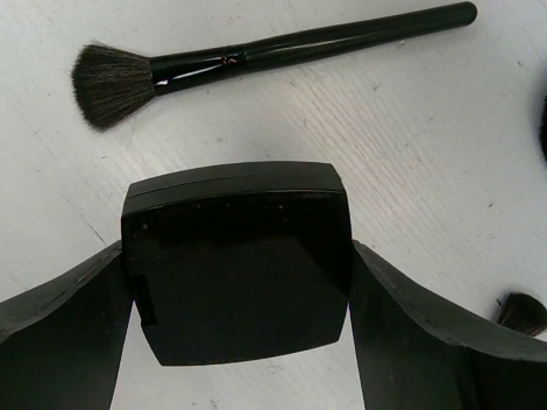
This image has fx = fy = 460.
Q1. Is the distance from the camera to the spot at (402, 241) smaller than the distance from the camera to the spot at (291, 260)? Reply YES or NO.
A1. NO

Q2. Which lies at a shorter distance from the camera: the spot at (52, 255) or the spot at (221, 266)? Reply in plain English.
A2. It's the spot at (221, 266).

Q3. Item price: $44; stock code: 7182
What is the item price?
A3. $44

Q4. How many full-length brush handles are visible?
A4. One

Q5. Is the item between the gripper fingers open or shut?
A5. Shut

Q6. If I'm looking through this camera, how far away is the black square compact at pixel (233, 268)? Reply in plain English.
A6. The black square compact at pixel (233, 268) sits about 13.5 centimeters away.

Q7. Please determine whether the spot at (319, 317) is closer to the camera than the point at pixel (262, 50). Reply YES or NO.
A7. YES

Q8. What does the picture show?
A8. A gripper holds a black, squarish case above a pale wooden surface where a black-handled brush lies, with other dark items partly in view at the right edge.

